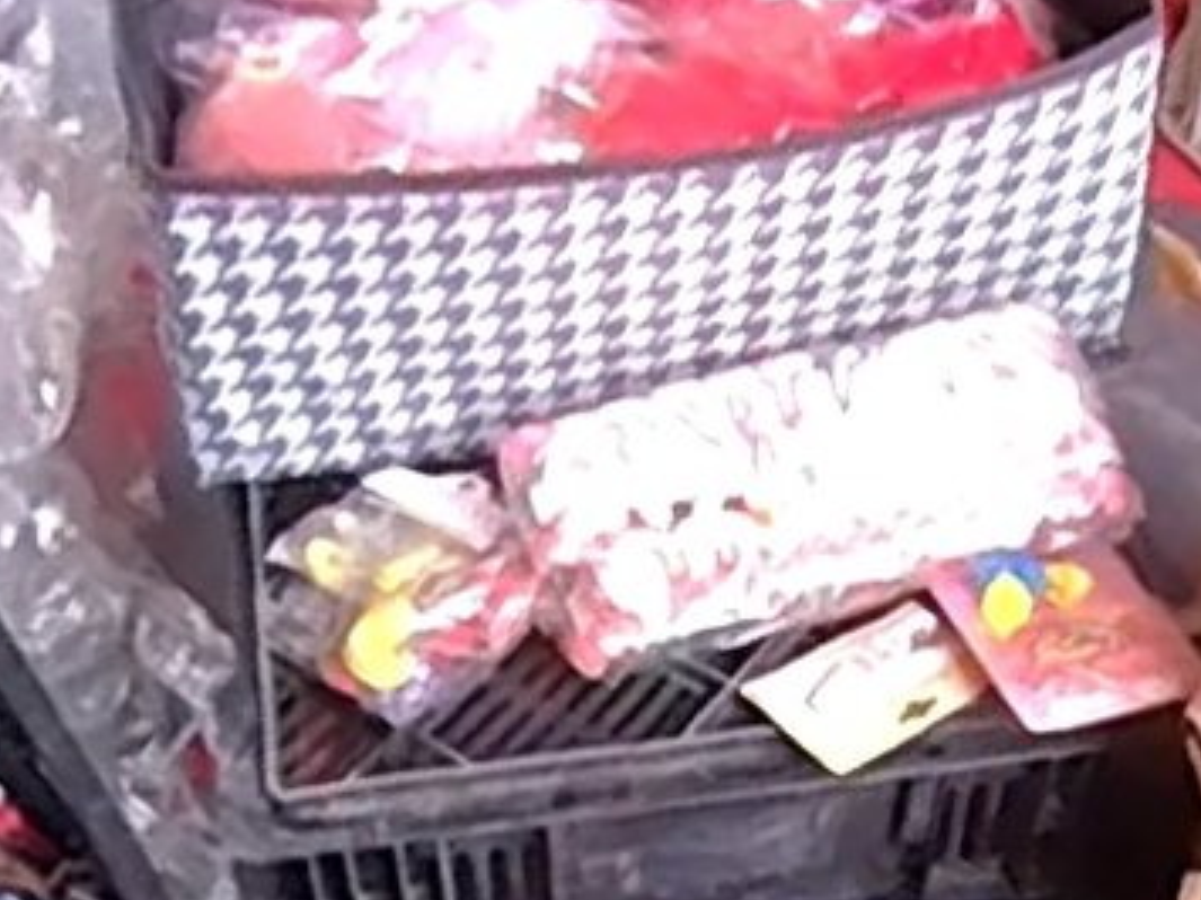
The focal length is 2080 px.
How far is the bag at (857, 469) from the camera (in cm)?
81.1
